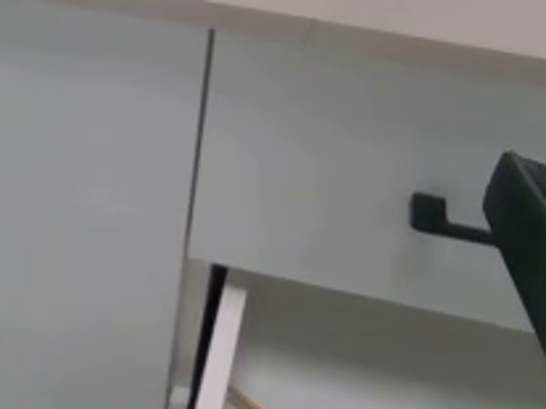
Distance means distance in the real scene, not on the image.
Give me the direct distance from the spot at pixel 338,225 to the spot at pixel 43,267.

About 22.1 cm.

Work out how far the spot at pixel 3,9 is from the spot at pixel 27,77.

4.7 cm

What is the distance between the spot at pixel 180,46 and the spot at pixel 312,104, measured point to point?

Just about 7.8 cm.

Determine whether the spot at pixel 3,9 is located at a distance greater than 19 cm from the camera. Reply YES or NO.

YES

i need the depth for the spot at pixel 304,19

42.5 cm or so.

In this picture, how far from the camera is the spot at pixel 180,46?

Roughly 44.6 cm from the viewpoint.

Range to the spot at pixel 27,77?

Close to 47.5 cm.

What distance separates the spot at pixel 312,104 from the camera?

Somewhere near 46.9 cm.

